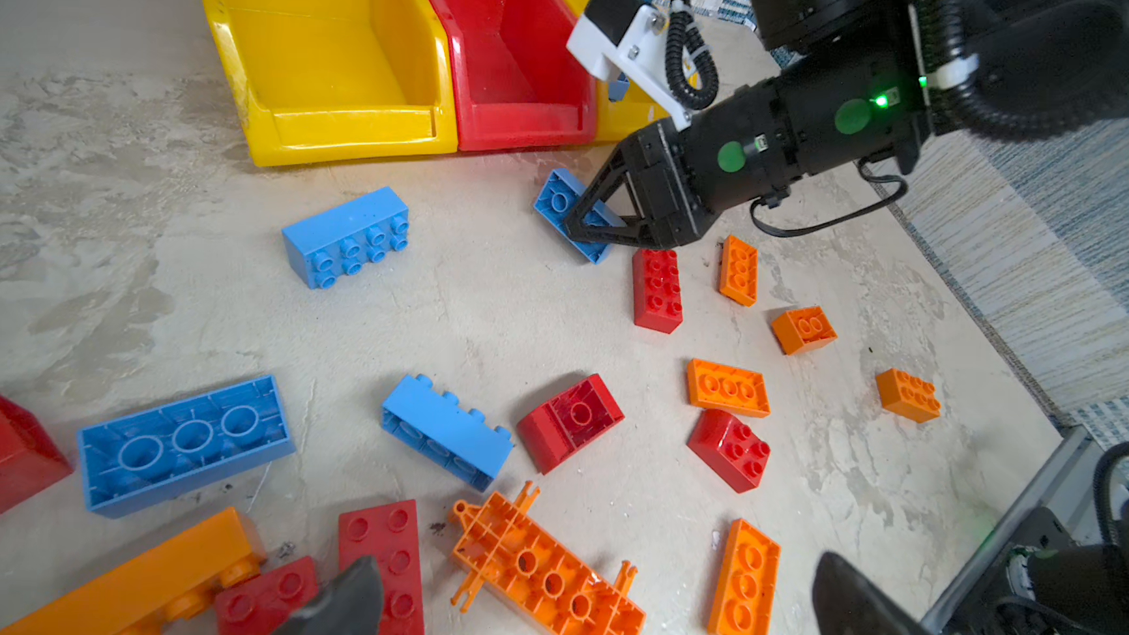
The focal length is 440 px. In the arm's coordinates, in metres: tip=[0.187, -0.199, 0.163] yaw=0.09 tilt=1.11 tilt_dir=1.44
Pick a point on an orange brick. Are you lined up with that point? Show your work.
Orange brick: pixel (106, 621)
Going straight down, the gripper lands at: (477, 608)
Offset right in the image: about -0.123 m
Offset up in the image: about -0.008 m
Image right, in the arm's axes = (cos(yaw), sin(yaw)) = (cos(0.09), sin(0.09)) = (0.996, 0.090)
Image up, in the arm's axes = (-sin(yaw), cos(yaw)) = (-0.090, 0.996)
Move = offset right * image right + offset up * image up = -0.123 * (0.996, 0.090) + (-0.008) * (-0.090, 0.996) = (-0.122, -0.019) m
Goal = tip + move = (0.187, -0.199) + (-0.122, -0.019) = (0.065, -0.218) m
Distance to move = sqrt((-0.122)^2 + (-0.019)^2) = 0.123 m
Lined up (within 0.02 m)? 0.123 >= 0.02, so no
